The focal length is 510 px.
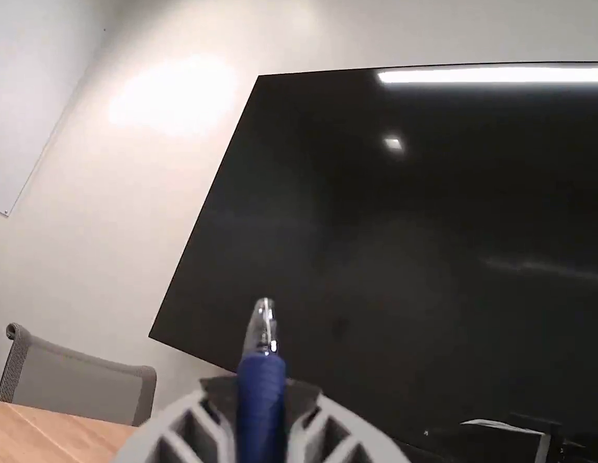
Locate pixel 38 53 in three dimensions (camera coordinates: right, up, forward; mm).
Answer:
(-1321, 927, 2456)

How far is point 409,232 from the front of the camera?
3.983 ft

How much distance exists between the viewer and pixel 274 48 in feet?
6.488

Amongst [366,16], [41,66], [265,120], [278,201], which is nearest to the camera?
[278,201]

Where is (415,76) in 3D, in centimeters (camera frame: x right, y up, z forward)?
(32.6, 42.8, 140.6)

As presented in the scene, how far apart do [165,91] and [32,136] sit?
2.790 ft

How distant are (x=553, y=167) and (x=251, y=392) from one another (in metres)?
1.171

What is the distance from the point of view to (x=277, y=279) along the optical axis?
133.9cm

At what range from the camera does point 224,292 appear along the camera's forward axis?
4.614 feet

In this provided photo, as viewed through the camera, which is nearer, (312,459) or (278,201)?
(312,459)

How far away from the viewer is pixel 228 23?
7.221 ft

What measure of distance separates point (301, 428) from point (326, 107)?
1.478 meters

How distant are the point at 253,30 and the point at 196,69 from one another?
29.3 cm

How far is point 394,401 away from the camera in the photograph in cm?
106.4

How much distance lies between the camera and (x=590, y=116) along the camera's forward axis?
1.124 m

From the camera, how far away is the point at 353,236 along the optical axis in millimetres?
1281

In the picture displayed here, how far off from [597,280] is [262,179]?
913 mm

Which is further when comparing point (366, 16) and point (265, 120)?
point (366, 16)

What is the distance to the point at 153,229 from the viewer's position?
6.137ft

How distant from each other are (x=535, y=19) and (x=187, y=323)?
135.0 centimetres

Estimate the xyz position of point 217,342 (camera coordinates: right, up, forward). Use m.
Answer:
(-0.214, -0.298, 1.347)

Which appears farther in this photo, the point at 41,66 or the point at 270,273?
the point at 41,66

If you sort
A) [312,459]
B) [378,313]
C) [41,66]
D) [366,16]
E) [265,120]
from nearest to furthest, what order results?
[312,459] → [378,313] → [265,120] → [366,16] → [41,66]
